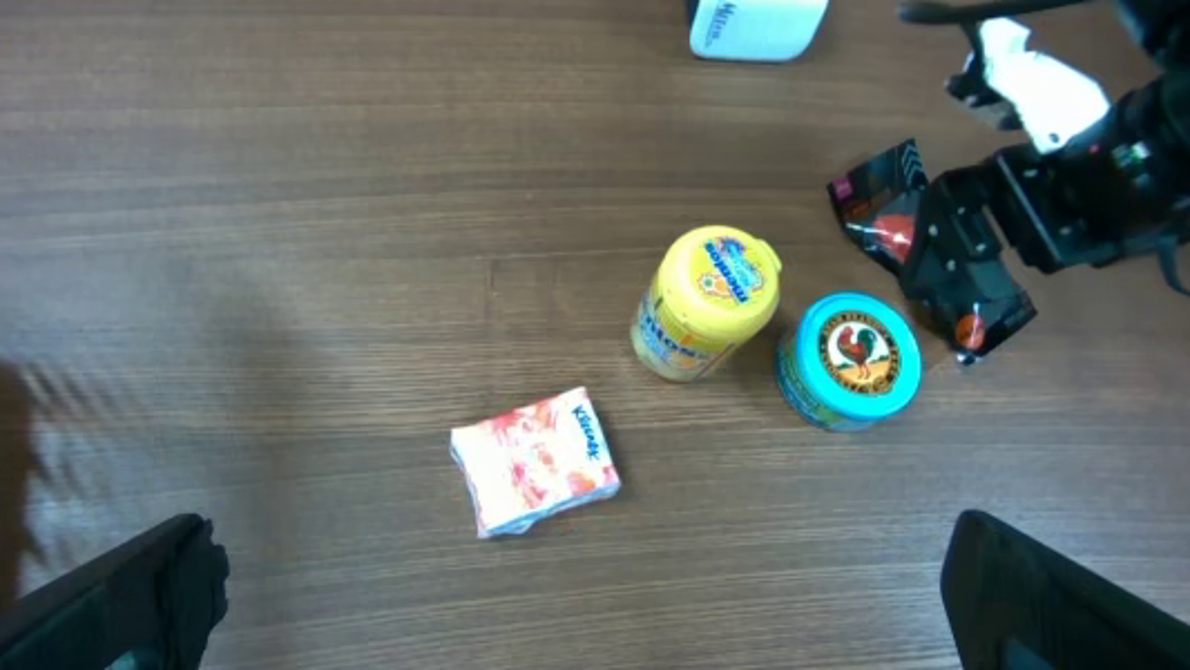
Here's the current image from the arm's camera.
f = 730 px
Measured side to side, is the container located at x=713, y=293 larger than 10 cm?
Options: No | Yes
No
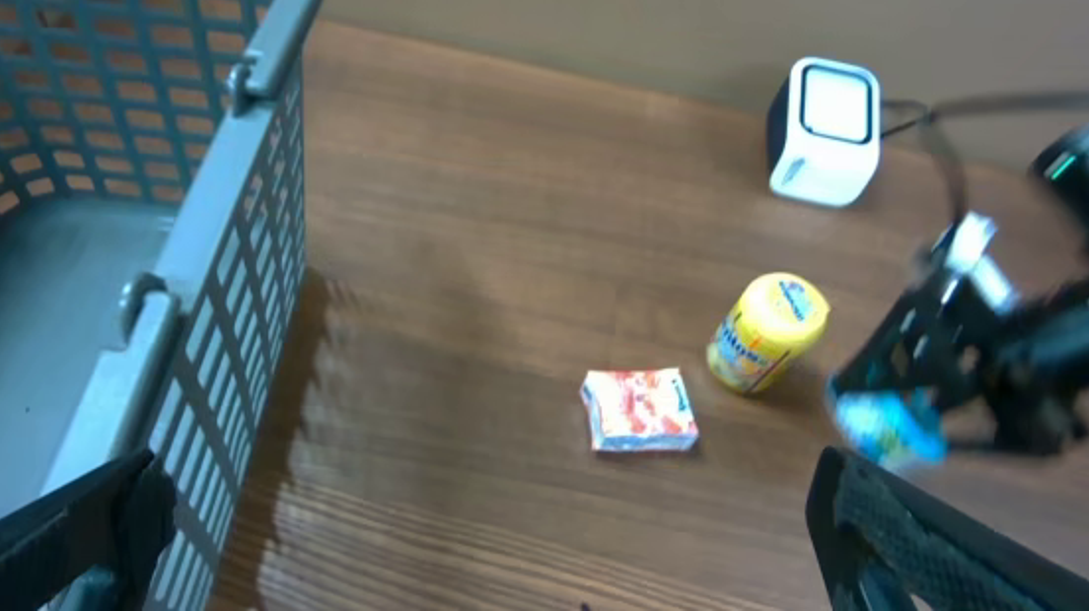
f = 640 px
Measured side to side, is the yellow bottle larger than 2.1 cm?
Options: Yes | No
Yes
